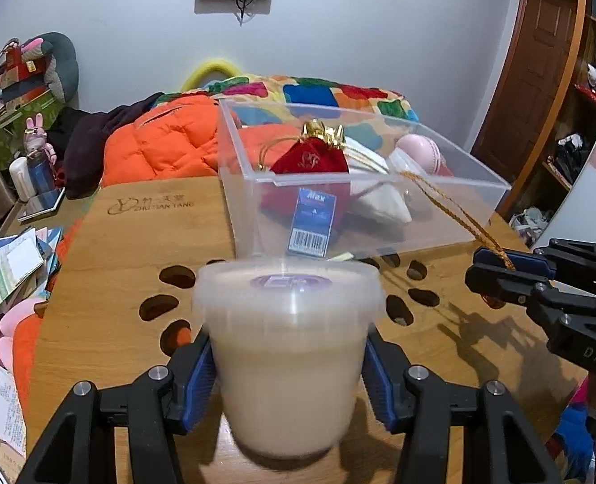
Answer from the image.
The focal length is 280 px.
the surface at 128,58–the surface at 318,168 distance	165.0 cm
distance camera to the surface at 128,58	108.3 cm
distance the surface at 96,242 to the surface at 343,414	21.1 cm
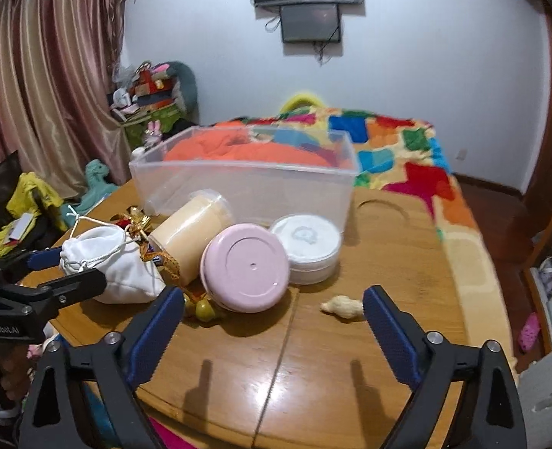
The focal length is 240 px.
the surface at 243,194–the surface at 240,91 distance	172.1 cm
distance camera to the surface at 237,141	35.9 cm
distance the surface at 237,141 to the surface at 181,196	15.2 cm
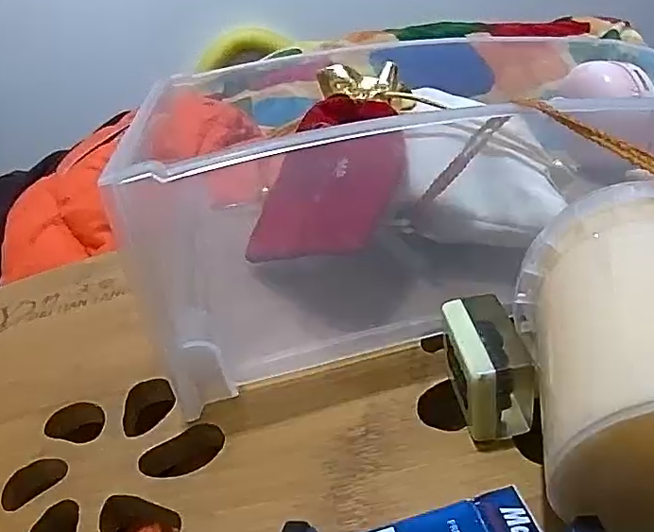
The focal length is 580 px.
the surface at 487,353–the surface at 325,300 distance	5.0 cm
distance camera to the surface at 155,262	14.6 cm
distance the surface at 155,262 to the surface at 457,404	9.3 cm
